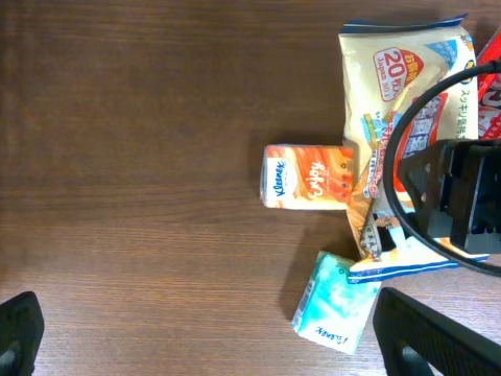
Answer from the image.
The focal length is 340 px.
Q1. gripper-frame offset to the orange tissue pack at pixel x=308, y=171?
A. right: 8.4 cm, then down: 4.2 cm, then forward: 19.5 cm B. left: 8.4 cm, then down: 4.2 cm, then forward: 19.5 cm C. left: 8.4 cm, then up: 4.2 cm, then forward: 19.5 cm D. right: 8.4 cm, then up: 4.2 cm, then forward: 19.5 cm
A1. A. right: 8.4 cm, then down: 4.2 cm, then forward: 19.5 cm

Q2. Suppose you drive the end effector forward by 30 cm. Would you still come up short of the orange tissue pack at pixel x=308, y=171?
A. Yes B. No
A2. B. No

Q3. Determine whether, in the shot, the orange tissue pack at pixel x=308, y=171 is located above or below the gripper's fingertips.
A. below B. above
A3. B. above

